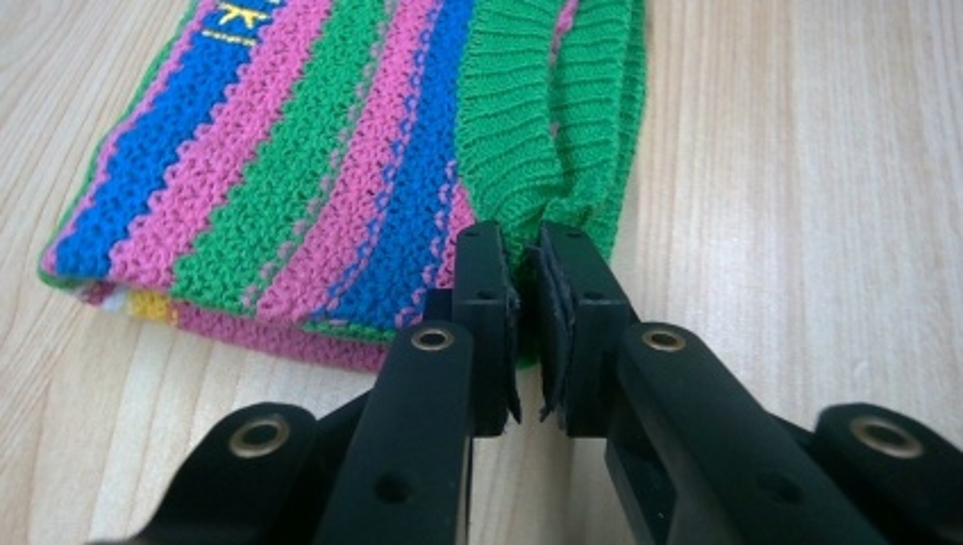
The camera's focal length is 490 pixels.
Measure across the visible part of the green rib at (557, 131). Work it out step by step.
Actual span ≈ 4.6 cm
Opposite edges: (455, 131), (637, 131)
Apparent span = 637 - 455 = 182 px
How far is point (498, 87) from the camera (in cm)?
12.4
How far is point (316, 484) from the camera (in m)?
0.059
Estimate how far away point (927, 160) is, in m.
0.113
